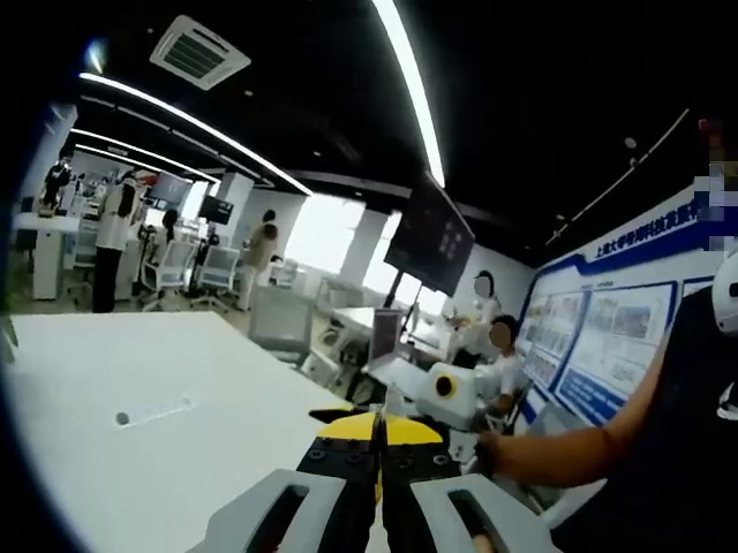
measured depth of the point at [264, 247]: 11 ft
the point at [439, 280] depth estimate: 3 ft
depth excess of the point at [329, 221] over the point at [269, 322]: 13 ft
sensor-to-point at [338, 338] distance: 8 ft
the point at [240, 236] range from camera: 19 ft
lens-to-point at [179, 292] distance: 9 ft
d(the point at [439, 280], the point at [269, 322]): 3 ft
